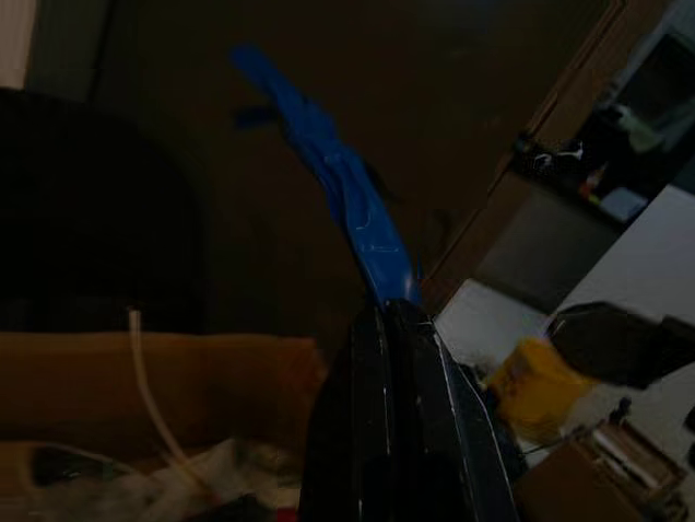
depth to the surface at (328,139): 131 mm
farthest of the surface at (326,125) and the surface at (456,443): the surface at (326,125)
measured depth of the surface at (569,69): 536 mm
the surface at (626,381) observed depth: 164 mm
the surface at (131,333) camera distance: 395 mm
camera range to the surface at (565,51): 526 mm
d(the surface at (131,333), the surface at (565,51)): 563 mm
